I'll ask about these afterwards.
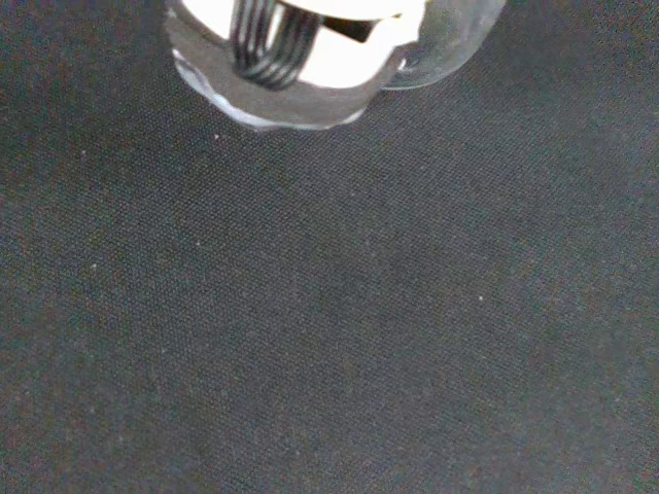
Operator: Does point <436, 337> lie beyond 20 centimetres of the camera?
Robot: No
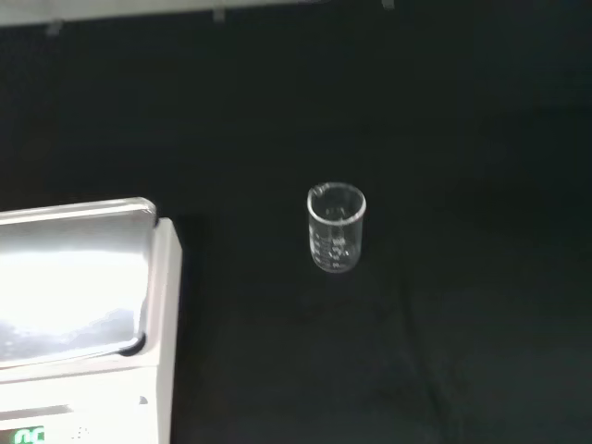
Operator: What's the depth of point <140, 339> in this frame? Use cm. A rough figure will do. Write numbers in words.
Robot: Forty-three centimetres
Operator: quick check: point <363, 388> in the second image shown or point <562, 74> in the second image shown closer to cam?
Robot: Point <363, 388> in the second image shown
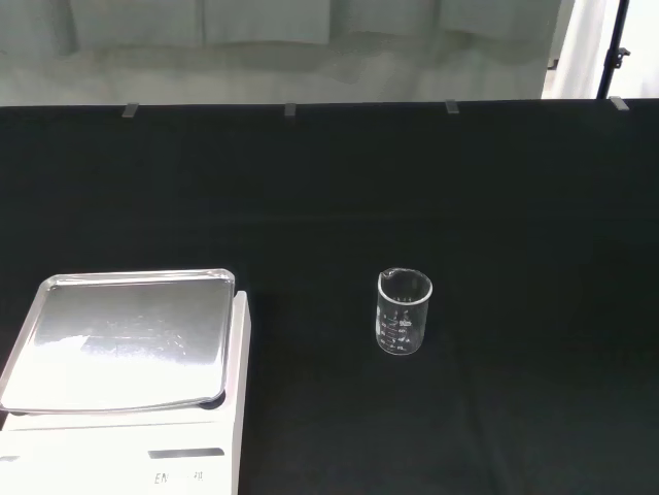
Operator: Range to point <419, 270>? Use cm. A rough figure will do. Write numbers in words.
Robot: Seventy-four centimetres
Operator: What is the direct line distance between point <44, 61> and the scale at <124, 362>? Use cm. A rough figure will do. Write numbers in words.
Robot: Seventy-one centimetres
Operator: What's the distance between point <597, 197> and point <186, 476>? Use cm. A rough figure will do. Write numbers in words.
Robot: Sixty-four centimetres
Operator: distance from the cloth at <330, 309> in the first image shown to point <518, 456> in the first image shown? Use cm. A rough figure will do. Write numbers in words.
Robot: Five centimetres
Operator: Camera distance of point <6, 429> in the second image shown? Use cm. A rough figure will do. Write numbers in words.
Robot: Forty-one centimetres
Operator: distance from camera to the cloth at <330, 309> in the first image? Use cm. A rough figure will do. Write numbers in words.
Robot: Thirteen centimetres
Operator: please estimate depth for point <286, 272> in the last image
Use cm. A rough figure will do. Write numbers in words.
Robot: Seventy-three centimetres
